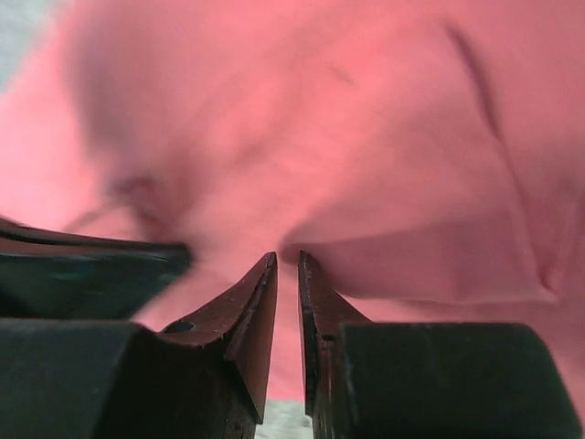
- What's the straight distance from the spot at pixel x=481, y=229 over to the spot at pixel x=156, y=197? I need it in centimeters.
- 15.6 centimeters
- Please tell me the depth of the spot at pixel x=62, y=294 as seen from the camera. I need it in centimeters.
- 16.6 centimeters
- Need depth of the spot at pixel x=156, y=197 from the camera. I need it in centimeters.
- 19.1 centimeters
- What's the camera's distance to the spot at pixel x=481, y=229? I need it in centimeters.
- 10.9 centimeters
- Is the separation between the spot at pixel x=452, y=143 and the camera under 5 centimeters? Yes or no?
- no
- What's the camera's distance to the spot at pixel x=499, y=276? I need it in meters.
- 0.111 meters
